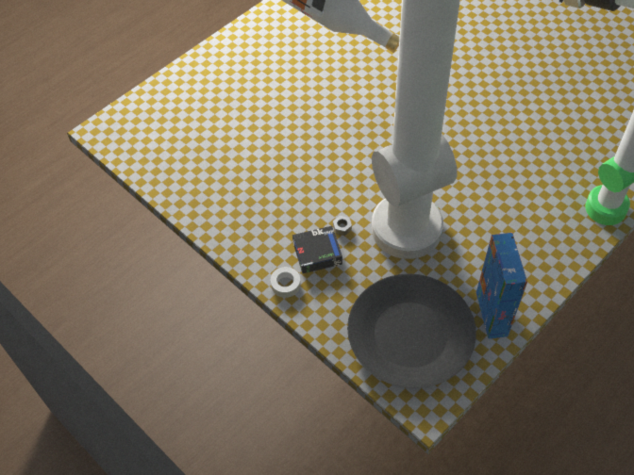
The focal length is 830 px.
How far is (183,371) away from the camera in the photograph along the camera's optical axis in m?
2.426

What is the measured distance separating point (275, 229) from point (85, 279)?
1.208 m

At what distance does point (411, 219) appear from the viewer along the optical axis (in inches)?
58.68

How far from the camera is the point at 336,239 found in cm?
154.8

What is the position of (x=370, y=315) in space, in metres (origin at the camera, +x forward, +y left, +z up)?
(1.479, -0.095, -0.138)

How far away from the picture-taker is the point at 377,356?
1.435 m

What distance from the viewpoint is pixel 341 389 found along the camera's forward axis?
2.382 meters

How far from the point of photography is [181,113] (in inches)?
69.75

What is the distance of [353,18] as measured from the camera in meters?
1.474

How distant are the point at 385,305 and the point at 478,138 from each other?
44.9 centimetres

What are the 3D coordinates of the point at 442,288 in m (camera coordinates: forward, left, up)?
(1.492, -0.226, -0.092)

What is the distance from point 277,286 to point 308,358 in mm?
973

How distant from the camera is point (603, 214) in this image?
1.561 metres

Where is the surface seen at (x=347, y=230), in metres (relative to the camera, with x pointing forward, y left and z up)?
(1.580, -0.058, 0.013)

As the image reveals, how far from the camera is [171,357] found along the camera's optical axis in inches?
96.54

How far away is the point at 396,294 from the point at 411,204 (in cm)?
16.9

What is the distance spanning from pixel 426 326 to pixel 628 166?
1.487 ft
